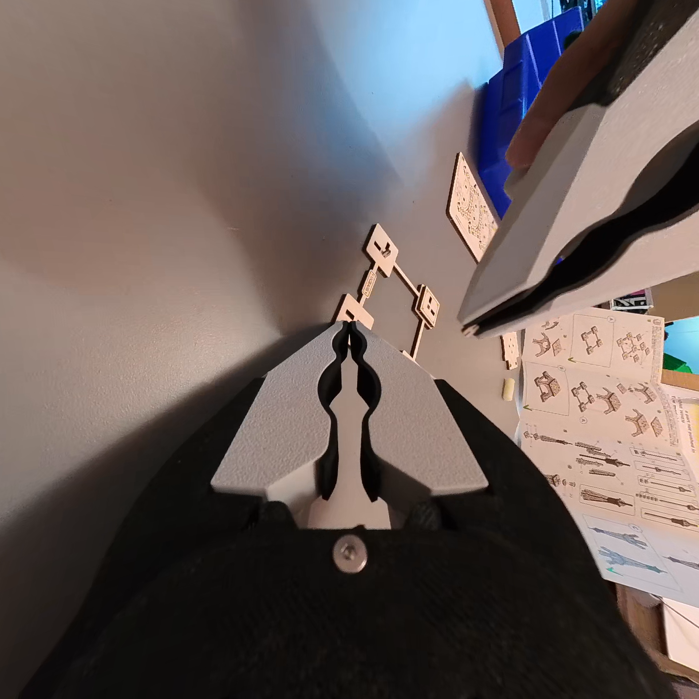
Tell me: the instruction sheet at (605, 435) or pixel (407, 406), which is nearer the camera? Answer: Going with pixel (407, 406).
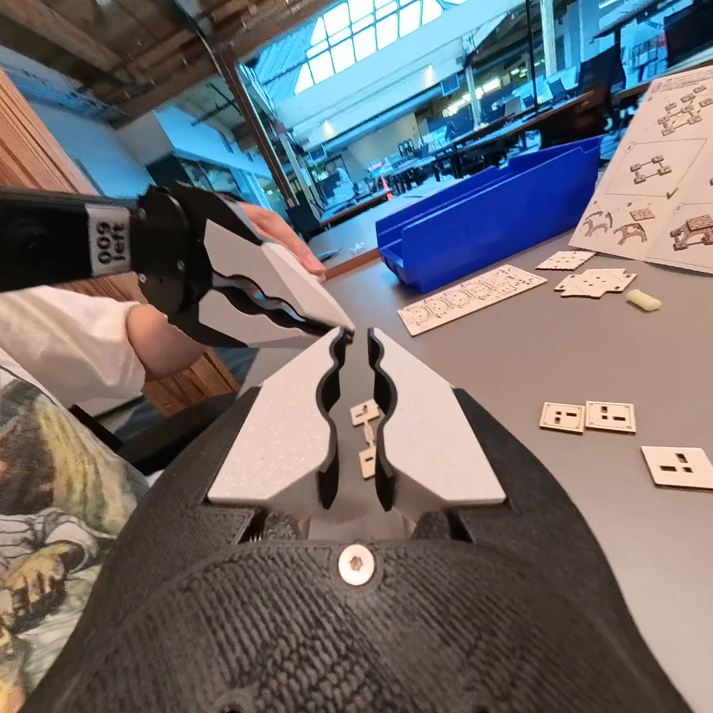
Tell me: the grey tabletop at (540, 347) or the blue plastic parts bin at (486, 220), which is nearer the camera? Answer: Going with the grey tabletop.
